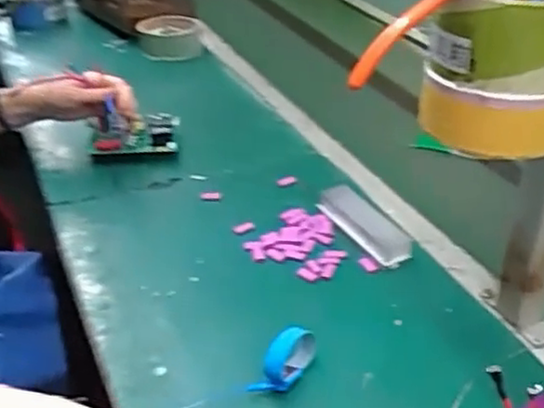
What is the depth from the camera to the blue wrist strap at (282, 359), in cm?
65.0
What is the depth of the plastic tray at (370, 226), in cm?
86.5
